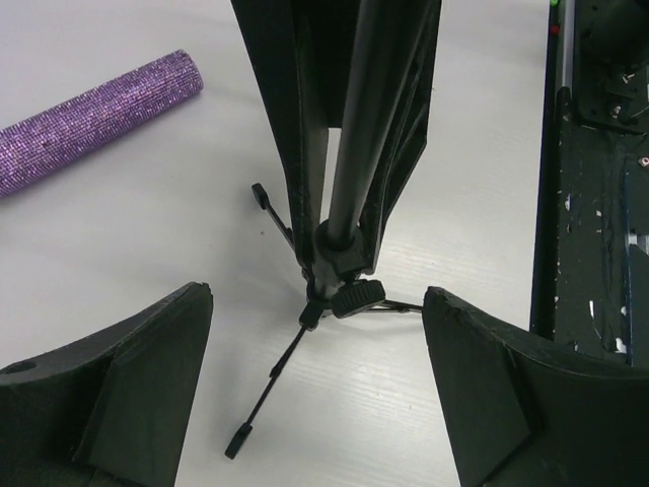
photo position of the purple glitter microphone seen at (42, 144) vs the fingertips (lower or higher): Higher
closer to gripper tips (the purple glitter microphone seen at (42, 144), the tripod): The tripod
